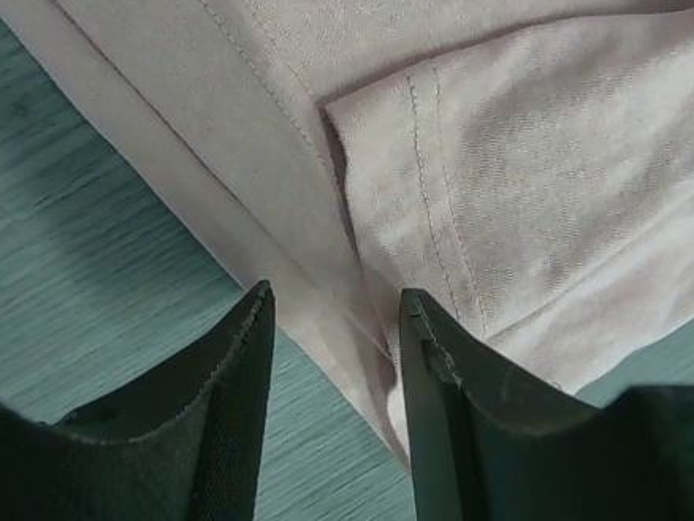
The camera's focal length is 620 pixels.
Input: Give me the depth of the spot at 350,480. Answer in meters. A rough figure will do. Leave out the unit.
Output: 0.21
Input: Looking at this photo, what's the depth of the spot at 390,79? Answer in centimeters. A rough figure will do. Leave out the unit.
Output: 13
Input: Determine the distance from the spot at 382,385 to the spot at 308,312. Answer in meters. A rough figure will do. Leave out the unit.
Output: 0.04
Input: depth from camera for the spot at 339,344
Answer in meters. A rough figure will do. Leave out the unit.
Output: 0.17
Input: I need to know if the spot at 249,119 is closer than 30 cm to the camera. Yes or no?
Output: Yes
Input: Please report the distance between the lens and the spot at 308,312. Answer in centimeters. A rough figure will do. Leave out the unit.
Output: 16
